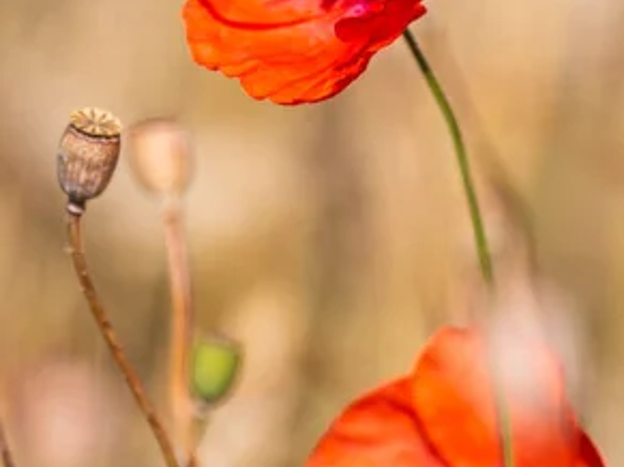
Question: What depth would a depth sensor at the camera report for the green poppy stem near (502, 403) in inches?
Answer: 17.3

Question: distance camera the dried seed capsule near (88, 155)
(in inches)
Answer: 17.4

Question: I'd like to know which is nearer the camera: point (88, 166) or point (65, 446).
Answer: point (88, 166)

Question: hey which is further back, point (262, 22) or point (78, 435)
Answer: point (78, 435)

